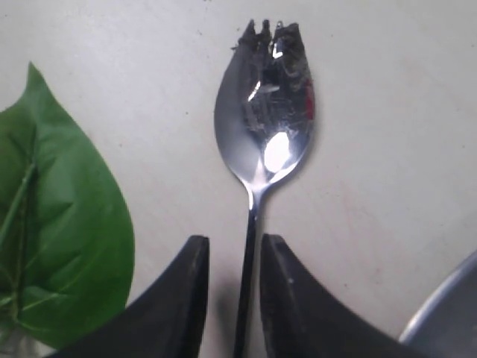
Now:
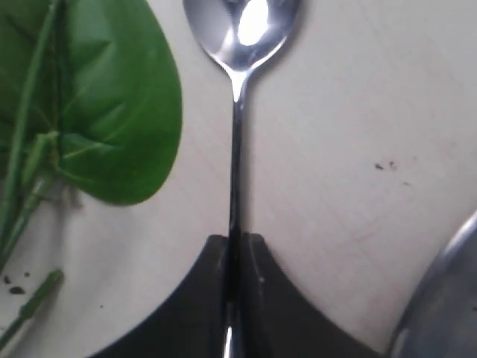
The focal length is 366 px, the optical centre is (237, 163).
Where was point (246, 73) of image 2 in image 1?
moved
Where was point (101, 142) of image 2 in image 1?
[58, 292]
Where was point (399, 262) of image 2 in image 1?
out of view
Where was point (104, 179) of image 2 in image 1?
[58, 327]
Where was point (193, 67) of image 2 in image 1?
[144, 218]
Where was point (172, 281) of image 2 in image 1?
out of view
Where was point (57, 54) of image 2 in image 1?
[25, 217]
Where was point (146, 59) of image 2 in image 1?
[103, 215]
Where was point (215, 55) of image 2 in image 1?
moved
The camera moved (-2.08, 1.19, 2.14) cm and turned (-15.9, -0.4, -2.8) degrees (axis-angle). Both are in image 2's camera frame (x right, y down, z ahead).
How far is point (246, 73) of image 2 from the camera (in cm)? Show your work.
Match in image 1: it moved, so can't triangulate
Depth ≈ 12.1 cm
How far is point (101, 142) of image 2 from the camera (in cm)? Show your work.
Match in image 1: (58, 292)
Lens distortion: small
Without the rotation = (58, 292) rotated by (15.9, 0.4, 2.8) degrees = (67, 177)
Parallax in y = 177 - 142 = 35 px
Pixels from centre = 177 - 163 = 14 px
Depth = (focal length × move down - pixels from centre × move ahead) / parallax = (366 × 1.19 - 14 × 2.14) / 35 = (435.54 - 29.96) / 35 = 405.58 / 35 = 11.6 cm
